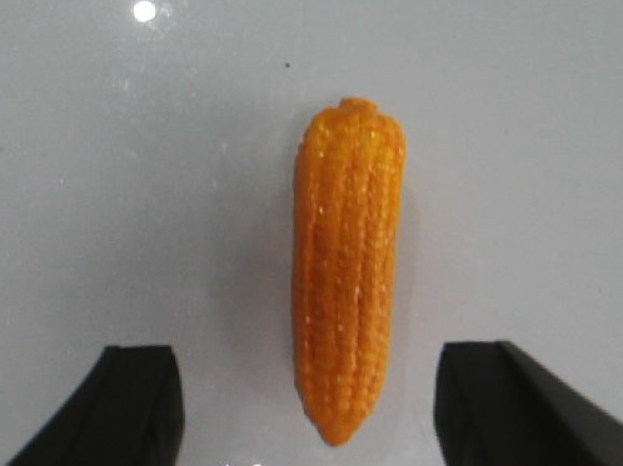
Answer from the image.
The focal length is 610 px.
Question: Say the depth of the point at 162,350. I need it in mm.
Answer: approximately 109 mm

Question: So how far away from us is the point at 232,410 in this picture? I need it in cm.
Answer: approximately 26.8 cm

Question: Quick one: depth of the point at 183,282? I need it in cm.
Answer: approximately 27.6 cm

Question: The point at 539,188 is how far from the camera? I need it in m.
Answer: approximately 0.288 m

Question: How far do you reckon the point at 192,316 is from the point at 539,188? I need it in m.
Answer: approximately 0.169 m

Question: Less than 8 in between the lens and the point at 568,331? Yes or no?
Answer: no

